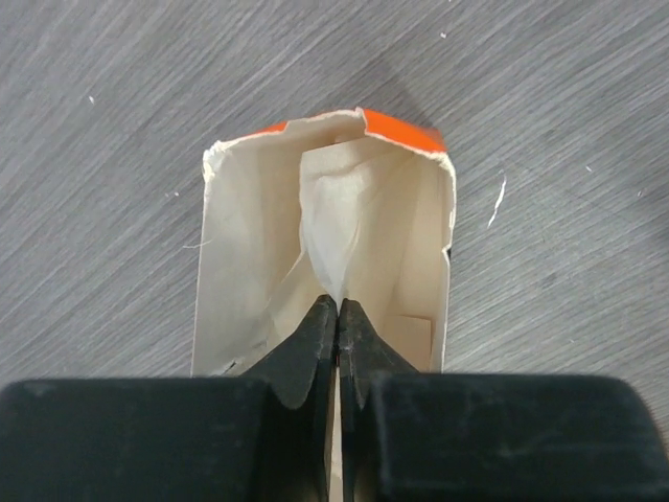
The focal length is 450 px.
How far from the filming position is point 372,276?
0.163 metres

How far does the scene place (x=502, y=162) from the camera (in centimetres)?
21.3

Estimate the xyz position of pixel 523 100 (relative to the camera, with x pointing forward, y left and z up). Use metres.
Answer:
(0.204, -0.086, 0.068)

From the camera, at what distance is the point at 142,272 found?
282mm

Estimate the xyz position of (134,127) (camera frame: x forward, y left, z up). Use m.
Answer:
(0.258, 0.114, 0.070)

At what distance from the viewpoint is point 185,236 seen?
0.879 feet

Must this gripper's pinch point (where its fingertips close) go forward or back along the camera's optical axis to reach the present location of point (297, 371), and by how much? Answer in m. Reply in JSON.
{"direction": "back", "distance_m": 0.064}

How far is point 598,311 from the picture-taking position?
21.8cm

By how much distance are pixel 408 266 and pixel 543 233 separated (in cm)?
8.9

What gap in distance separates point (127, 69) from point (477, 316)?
0.233 m

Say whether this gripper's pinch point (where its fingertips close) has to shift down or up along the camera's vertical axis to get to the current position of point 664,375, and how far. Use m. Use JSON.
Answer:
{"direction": "down", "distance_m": 0.043}

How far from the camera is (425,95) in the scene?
214 millimetres

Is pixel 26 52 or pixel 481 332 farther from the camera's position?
pixel 26 52

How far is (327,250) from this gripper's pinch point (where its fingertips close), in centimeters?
2.0

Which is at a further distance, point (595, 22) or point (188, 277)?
point (188, 277)

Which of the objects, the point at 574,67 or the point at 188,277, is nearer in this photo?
the point at 574,67

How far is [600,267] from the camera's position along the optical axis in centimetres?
21.3

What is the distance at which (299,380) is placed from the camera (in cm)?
8.1

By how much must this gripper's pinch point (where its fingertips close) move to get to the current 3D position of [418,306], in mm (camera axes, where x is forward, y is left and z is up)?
(15, -30, -2)

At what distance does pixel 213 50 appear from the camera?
0.772ft

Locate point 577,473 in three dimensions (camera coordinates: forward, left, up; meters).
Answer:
(0.029, -0.016, -0.015)

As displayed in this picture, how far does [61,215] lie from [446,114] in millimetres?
242

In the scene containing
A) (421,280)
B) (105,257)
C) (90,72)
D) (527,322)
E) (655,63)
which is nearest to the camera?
(421,280)

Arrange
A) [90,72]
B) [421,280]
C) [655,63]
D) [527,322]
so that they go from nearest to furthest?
[421,280] < [655,63] < [527,322] < [90,72]

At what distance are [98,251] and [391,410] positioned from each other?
29.7 centimetres

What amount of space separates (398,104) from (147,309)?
198 mm

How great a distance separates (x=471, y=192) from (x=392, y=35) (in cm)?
8.4
